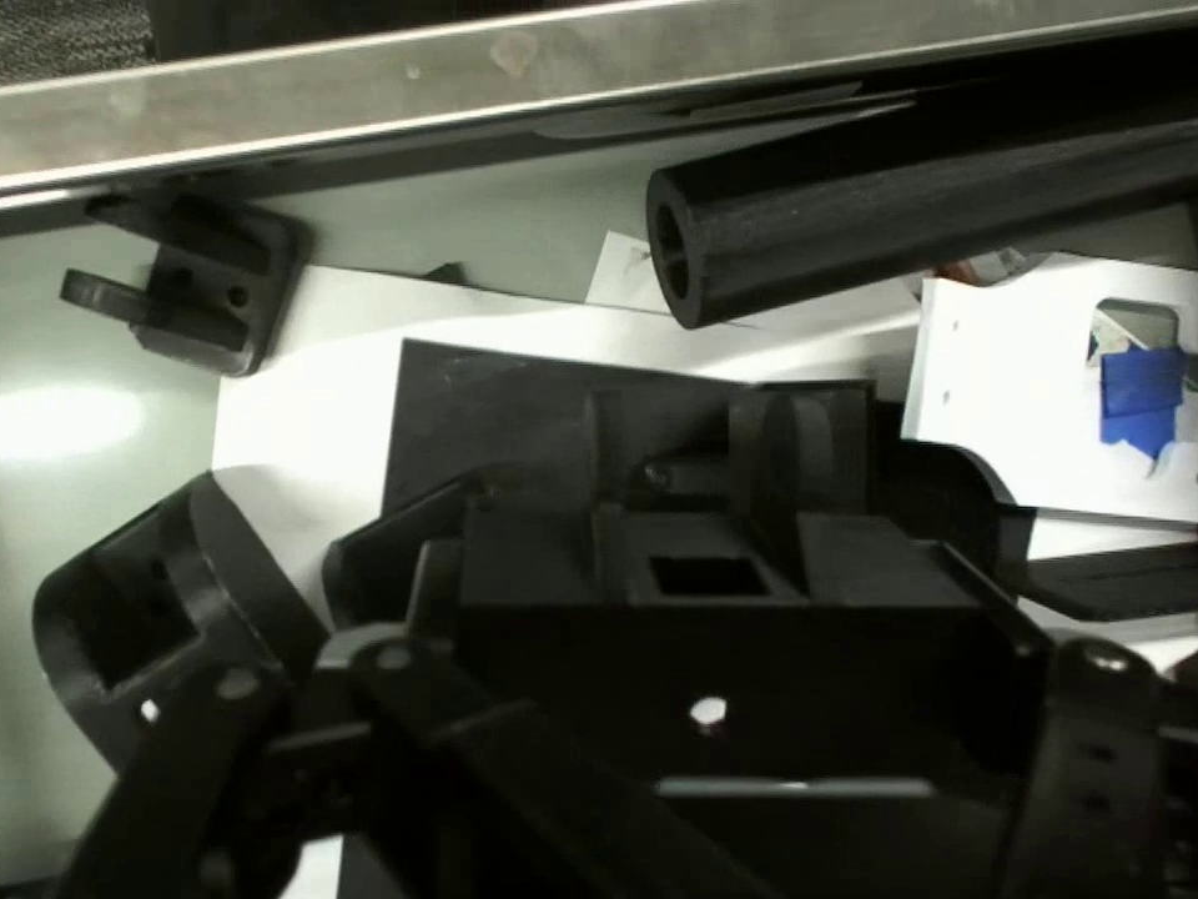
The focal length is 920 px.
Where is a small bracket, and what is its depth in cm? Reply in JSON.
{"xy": [211, 287], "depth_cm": 22.4}
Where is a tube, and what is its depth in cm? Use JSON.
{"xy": [836, 219], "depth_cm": 21.1}
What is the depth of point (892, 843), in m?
0.089
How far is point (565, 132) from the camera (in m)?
0.201
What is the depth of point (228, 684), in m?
0.109
